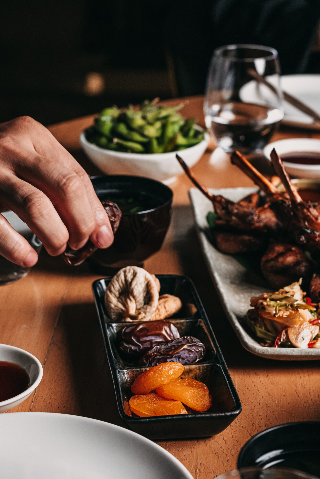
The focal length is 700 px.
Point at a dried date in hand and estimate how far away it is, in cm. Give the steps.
Location: (89, 245)
Opposite edges: (69, 264), (118, 207)
Size in pixels = √((118 − 69)² + (264 − 207)²) = 75 px
Real size ≈ 5.9 cm
Distance = focal length × real size / size in pixels = 700 × 5.9 / 75 = 55.1 cm
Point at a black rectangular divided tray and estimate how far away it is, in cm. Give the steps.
Location: (197, 371)
Opposite edges: (110, 278), (206, 435)
Size in pixels = √((206 − 110)² + (435 − 278)²) = 184 px
Real size ≈ 13.0 cm
Distance = focal length × real size / size in pixels = 700 × 13.0 / 184 = 49.5 cm
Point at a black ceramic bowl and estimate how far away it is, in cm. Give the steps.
Location: (134, 224)
Opposite edges: (125, 266), (142, 178)
Size in pixels = √((142 − 125)² + (266 − 178)²) = 90 px
Real size ≈ 7.9 cm
Distance = focal length × real size / size in pixels = 700 × 7.9 / 90 = 61.4 cm
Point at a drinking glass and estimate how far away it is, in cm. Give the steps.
Location: (243, 97)
Opposite edges: (241, 152), (246, 44)
Size in pixels = √((246 − 241)² + (152 − 44)²) = 108 px
Real size ≈ 13.0 cm
Distance = focal length × real size / size in pixels = 700 × 13.0 / 108 = 84.3 cm
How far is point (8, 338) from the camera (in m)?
0.554
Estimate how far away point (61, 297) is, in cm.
60.4
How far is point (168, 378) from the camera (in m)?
0.486
